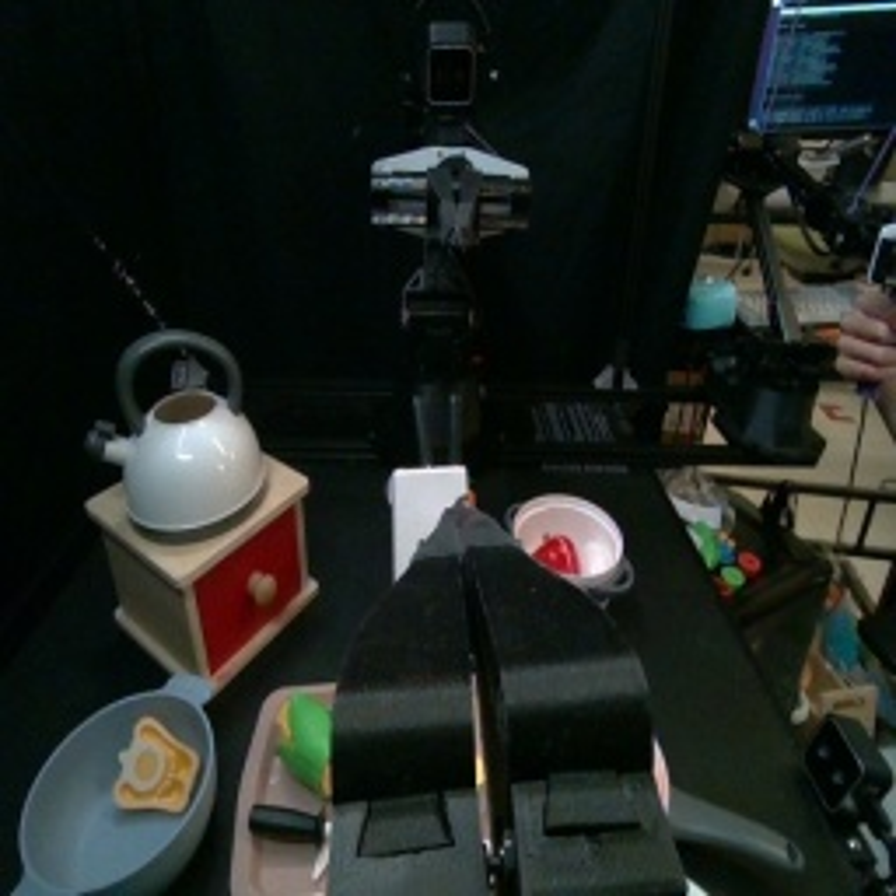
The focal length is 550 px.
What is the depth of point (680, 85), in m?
0.722
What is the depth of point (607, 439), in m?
0.780
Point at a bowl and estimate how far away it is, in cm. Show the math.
Position in the image: (71, 834)
Opposite edges: (33, 785), (215, 785)
Size in the image = 215 - 33 = 182 px
Physical size: about 12.4 cm
Depth = focal length * physical size / size in the image = 550 * 12.4 / 182 = 37.5 cm
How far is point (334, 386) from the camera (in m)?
0.860
